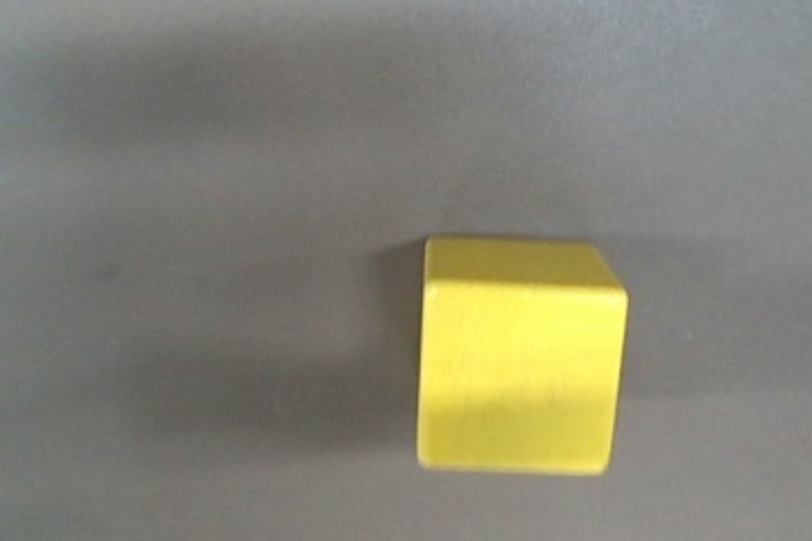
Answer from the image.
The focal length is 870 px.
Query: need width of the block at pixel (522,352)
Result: Roughly 0.050m
